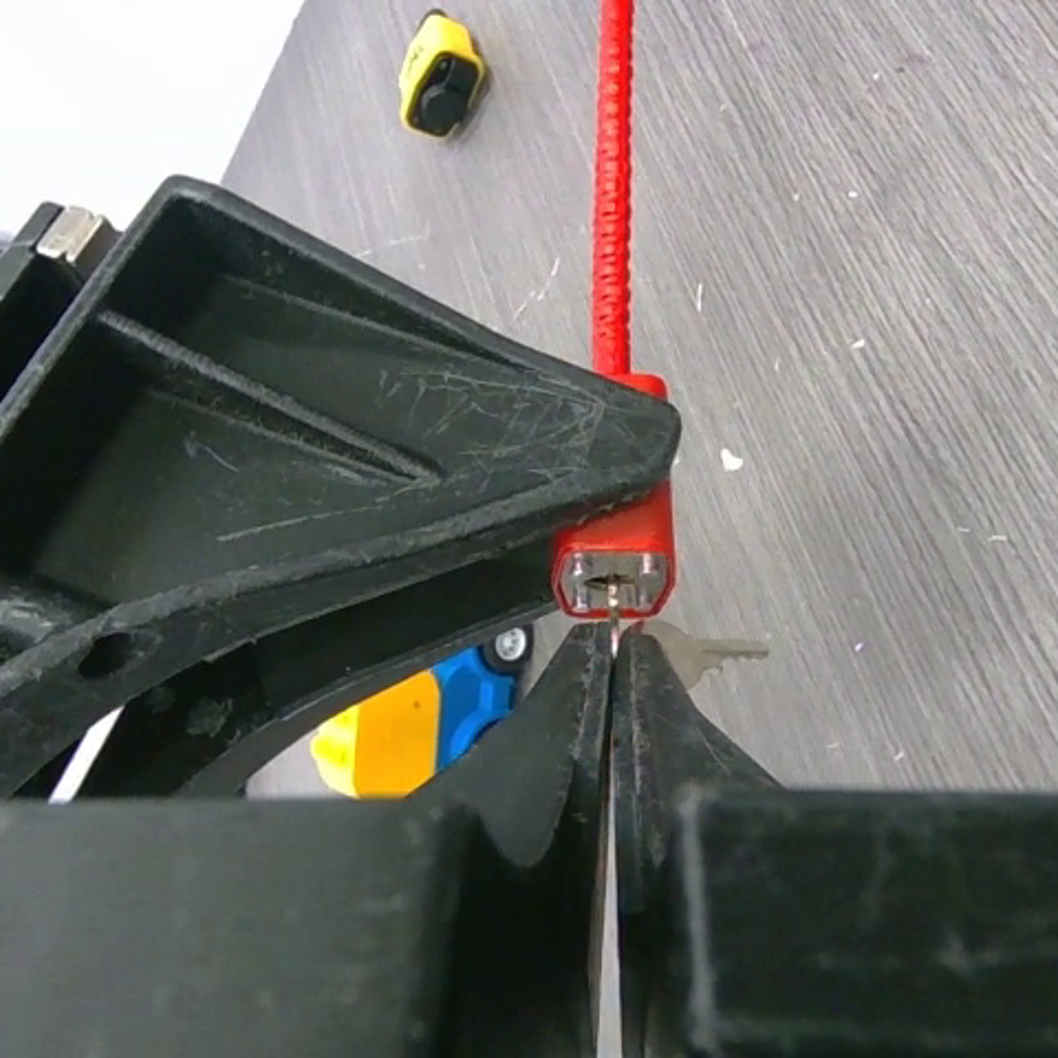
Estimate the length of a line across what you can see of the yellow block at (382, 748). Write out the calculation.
Actual size ≈ 5.3 cm
Edges: (322, 779), (440, 720)
Size in pixels = sqrt((440 - 322)^2 + (779 - 720)^2) = 132 px
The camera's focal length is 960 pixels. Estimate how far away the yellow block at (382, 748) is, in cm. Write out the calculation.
Distance from the camera = focal length * actual size / size in pixels = 960 * 5.3 / 132 = 38.5 cm
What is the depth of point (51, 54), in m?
0.68
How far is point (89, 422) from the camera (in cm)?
12.7
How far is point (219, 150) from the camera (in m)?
0.79
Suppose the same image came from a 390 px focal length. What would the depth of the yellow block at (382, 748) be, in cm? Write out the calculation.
Distance from the camera = focal length * actual size / size in pixels = 390 * 5.3 / 132 = 15.7 cm
